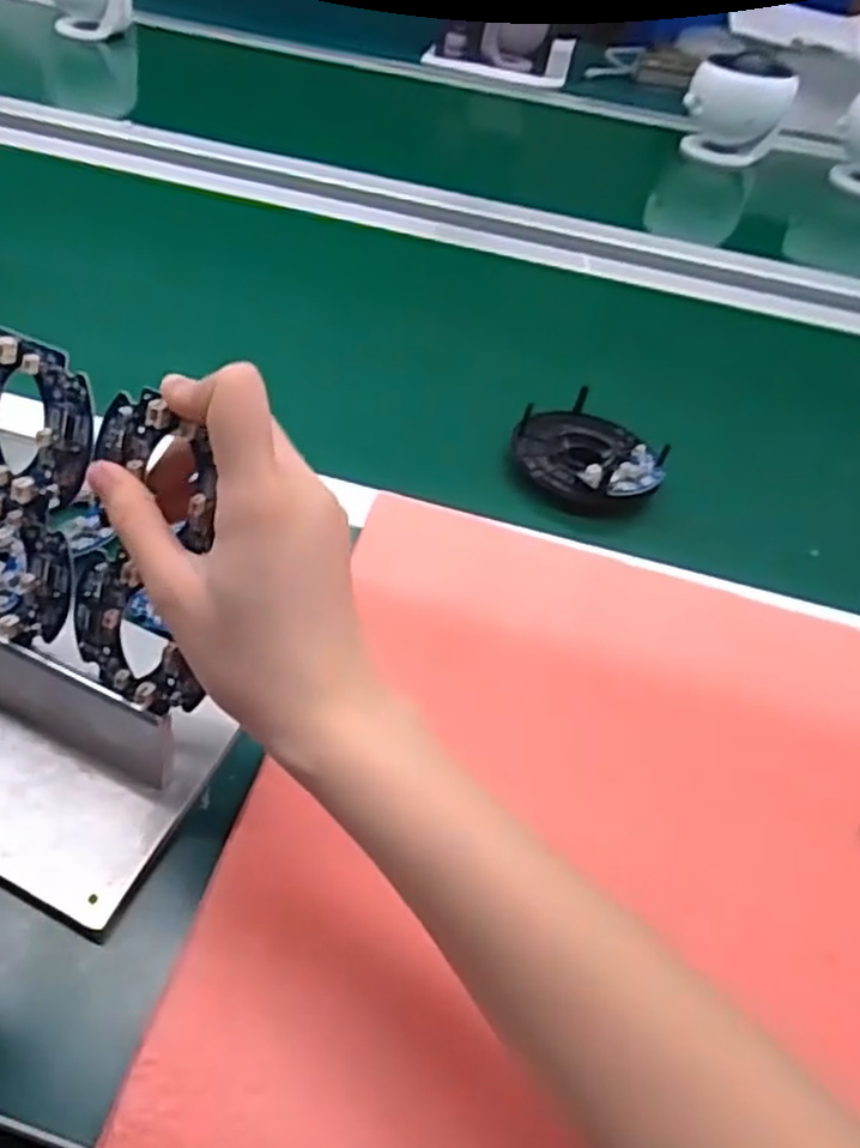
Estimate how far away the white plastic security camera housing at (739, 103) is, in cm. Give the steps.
Edge pixels: (683, 96), (796, 96)
Actual size ≈ 14.9 cm
Apparent size = 796 - 683 = 113 px
Focal length ≈ 850 px
Distance = focal length × actual size / apparent size = 850 × 14.9 / 113 = 112.1 cm
